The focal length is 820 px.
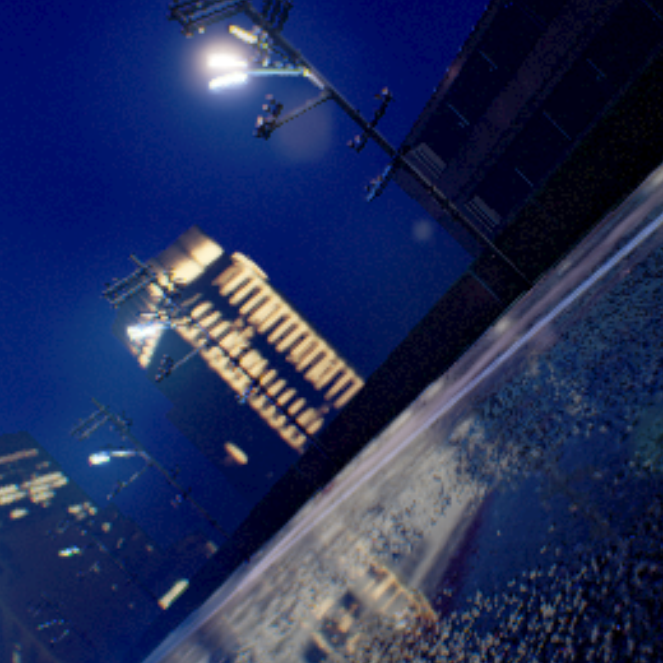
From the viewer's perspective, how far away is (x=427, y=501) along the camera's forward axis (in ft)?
12.7

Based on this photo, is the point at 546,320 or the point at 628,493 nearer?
the point at 628,493

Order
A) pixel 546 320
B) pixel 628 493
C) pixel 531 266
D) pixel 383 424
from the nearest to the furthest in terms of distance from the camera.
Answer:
1. pixel 628 493
2. pixel 546 320
3. pixel 531 266
4. pixel 383 424

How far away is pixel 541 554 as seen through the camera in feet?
5.55

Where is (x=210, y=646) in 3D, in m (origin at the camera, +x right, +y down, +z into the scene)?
(-1.13, 3.18, 8.94)

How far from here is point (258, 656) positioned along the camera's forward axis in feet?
14.9

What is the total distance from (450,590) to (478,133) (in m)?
28.4

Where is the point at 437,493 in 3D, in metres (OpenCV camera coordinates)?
(0.52, 0.74, 3.79)

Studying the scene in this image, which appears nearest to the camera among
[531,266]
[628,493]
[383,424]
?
[628,493]

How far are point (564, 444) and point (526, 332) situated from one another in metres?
5.22

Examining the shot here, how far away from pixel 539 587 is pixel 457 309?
59.0ft

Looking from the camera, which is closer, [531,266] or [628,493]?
[628,493]

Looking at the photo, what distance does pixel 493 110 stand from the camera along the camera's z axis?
27.8m

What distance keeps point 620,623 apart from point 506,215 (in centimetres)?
3034

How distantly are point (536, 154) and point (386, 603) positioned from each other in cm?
2769

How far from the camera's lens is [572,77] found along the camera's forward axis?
2561cm

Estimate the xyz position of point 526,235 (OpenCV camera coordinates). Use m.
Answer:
(4.14, -2.01, 16.47)

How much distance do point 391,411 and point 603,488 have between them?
22283 millimetres

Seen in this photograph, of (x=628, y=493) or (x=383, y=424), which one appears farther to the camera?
(x=383, y=424)

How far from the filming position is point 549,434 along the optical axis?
263 centimetres

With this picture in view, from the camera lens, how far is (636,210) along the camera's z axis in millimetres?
8576

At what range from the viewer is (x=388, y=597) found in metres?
2.76

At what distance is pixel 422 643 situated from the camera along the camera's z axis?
1.95 m
